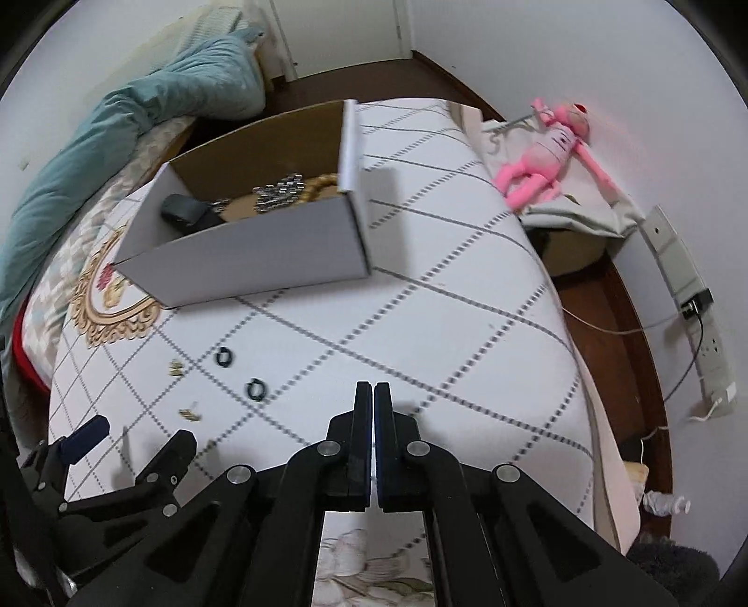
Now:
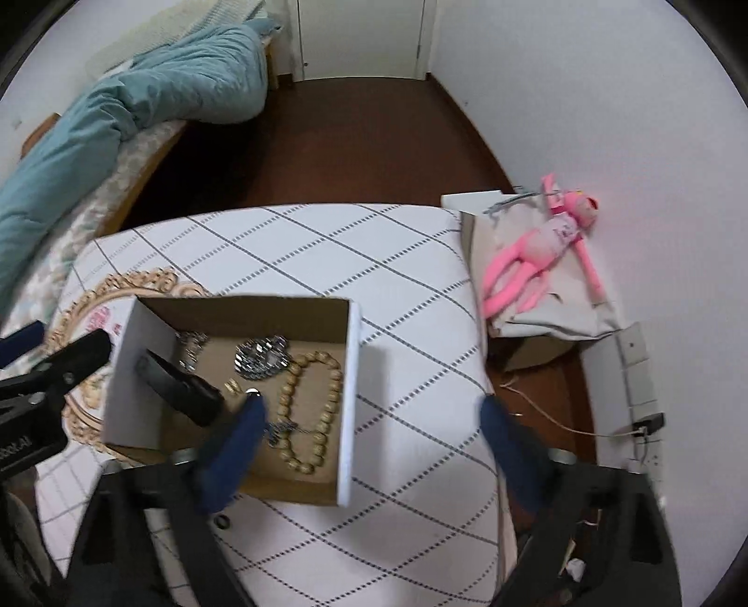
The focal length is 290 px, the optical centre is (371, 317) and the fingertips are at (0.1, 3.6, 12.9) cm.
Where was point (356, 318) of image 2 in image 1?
[352, 116]
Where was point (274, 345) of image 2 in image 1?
[289, 180]
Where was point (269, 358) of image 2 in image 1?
[286, 190]
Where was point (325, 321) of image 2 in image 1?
[329, 141]
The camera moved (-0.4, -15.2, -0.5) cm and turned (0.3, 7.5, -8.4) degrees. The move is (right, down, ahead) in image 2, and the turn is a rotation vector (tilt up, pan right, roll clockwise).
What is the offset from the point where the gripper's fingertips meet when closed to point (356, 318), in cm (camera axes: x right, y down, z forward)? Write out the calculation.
Match in image 1: (352, 116)
Lens distortion: too large to triangulate
Depth ≈ 16.8 cm
Right of the camera = (x - centre x) × depth / focal length = (356 - 371) × 16.8 / 290 = -0.9 cm
Down from the camera = (y - centre y) × depth / focal length = (318 - 317) × 16.8 / 290 = 0.1 cm
Offset = (right, down, depth) - fingertips = (-0.9, 0.1, 16.8) - (0.1, 3.6, 12.9) = (-1.0, -3.5, 3.9) cm
Would closing now pinch that exact spot? no
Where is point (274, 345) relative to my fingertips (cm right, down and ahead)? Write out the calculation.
Match in image 1: (289, 180)
Lens distortion: too large to triangulate
Depth ≈ 22.3 cm
Right of the camera ≈ -7.8 cm
Down from the camera ≈ 2.2 cm
Offset = (right, down, depth) - fingertips = (-7.8, 2.2, 22.3) - (0.1, 3.6, 12.9) = (-7.9, -1.4, 9.4) cm
Would closing now pinch that exact spot? no
